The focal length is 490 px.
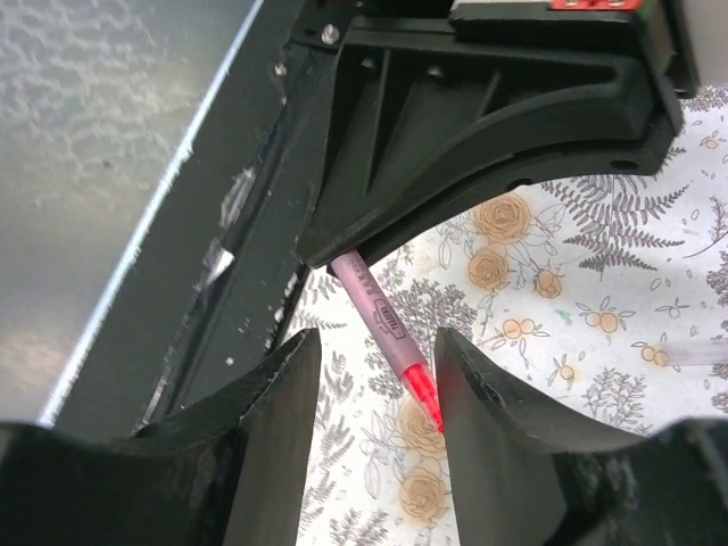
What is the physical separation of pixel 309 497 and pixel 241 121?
276 millimetres

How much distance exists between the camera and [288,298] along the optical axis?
336 millimetres

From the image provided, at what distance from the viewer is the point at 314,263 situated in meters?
0.18

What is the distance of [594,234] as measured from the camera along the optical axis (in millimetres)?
326

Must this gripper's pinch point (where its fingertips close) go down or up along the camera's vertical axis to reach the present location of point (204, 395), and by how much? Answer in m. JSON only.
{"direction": "down", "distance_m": 0.059}

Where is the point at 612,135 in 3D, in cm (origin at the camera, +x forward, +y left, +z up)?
(12.3, -6.3, 3.5)

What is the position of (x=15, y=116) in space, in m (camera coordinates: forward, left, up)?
(0.418, 0.291, 0.131)

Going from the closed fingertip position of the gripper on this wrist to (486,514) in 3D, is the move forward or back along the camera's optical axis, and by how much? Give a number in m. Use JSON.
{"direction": "back", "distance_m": 0.068}

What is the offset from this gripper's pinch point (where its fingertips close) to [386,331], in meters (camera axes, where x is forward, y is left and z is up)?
(0.010, -0.003, 0.001)

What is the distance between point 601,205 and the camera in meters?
0.33

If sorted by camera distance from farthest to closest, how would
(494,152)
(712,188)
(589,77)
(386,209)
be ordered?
(712,188), (386,209), (494,152), (589,77)

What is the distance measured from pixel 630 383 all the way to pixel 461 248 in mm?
134

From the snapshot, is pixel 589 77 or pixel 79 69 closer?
pixel 589 77

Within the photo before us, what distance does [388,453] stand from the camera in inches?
11.61

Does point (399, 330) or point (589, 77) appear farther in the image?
point (399, 330)

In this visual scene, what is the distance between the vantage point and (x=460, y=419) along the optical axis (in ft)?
0.35

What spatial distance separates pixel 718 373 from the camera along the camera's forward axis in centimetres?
28.7

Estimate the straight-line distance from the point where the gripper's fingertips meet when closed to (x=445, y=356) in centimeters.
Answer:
2.6

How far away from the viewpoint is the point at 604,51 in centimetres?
10.9

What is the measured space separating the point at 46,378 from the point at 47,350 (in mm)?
19

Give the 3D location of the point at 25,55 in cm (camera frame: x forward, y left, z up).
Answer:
(44.1, 29.8, 19.2)

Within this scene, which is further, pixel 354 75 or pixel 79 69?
pixel 79 69

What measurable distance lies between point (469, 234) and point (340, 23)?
21.1 centimetres

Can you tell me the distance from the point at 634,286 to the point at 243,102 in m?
0.32

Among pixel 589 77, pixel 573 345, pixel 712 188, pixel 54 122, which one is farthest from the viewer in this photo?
pixel 54 122

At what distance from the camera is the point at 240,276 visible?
1.131 feet

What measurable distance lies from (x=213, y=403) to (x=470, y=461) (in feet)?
0.16
